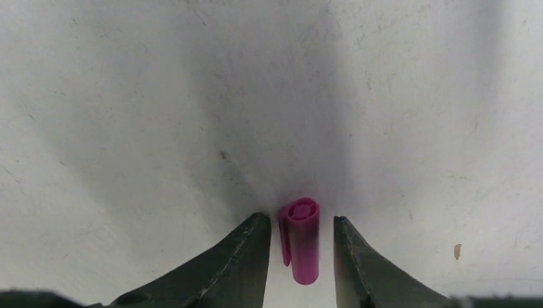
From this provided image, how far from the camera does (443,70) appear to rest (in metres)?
0.121

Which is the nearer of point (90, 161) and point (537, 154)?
point (90, 161)

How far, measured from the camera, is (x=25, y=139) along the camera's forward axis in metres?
0.119

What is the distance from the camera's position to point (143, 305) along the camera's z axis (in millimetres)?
66

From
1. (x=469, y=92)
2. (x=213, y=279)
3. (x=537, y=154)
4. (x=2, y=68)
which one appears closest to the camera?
(x=213, y=279)

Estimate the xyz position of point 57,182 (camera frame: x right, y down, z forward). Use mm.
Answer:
(-65, 9, 129)

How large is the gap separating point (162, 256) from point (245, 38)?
0.090 m

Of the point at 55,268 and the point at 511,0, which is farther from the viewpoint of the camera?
the point at 55,268

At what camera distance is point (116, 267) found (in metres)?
0.155

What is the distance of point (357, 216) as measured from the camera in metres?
0.155

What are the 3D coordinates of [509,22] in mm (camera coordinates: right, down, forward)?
(70, -39, 114)

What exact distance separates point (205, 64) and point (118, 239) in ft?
0.245

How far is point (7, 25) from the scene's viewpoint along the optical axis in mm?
101

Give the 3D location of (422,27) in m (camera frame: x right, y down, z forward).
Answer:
(0.043, -0.036, 0.111)

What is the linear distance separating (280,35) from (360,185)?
6.4 centimetres

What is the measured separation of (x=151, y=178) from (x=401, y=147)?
84mm

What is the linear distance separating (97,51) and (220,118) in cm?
3.6

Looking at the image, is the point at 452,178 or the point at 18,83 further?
the point at 452,178

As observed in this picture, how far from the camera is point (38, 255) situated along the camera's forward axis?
0.146 meters

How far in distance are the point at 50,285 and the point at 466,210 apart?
0.553ft

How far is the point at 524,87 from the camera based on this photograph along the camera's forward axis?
12.8cm

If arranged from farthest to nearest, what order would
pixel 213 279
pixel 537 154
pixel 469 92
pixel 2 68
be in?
1. pixel 537 154
2. pixel 469 92
3. pixel 2 68
4. pixel 213 279

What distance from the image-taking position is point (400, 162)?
5.57 inches
